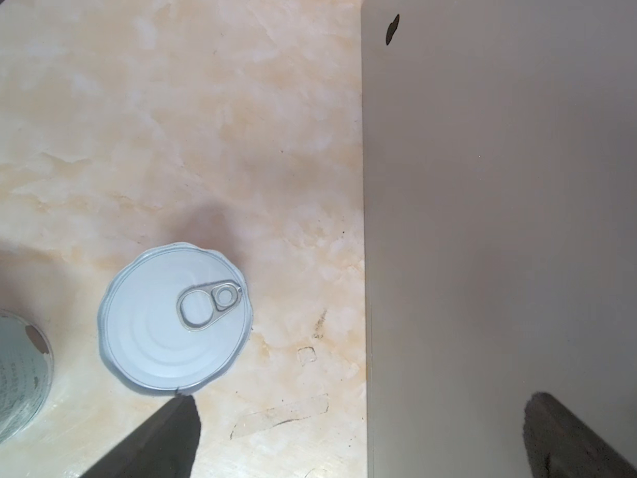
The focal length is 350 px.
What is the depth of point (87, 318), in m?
0.219
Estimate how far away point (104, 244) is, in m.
0.229
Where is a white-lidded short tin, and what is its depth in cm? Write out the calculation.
Location: (174, 317)
Endpoints: (119, 272), (232, 362)
Size in pixels = √((232 - 119)² + (362 - 272)²) = 144 px
Actual size ≈ 7.3 cm
Distance from the camera = focal length · actual size / size in pixels = 350 · 7.3 / 144 = 17.7 cm
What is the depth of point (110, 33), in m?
0.254
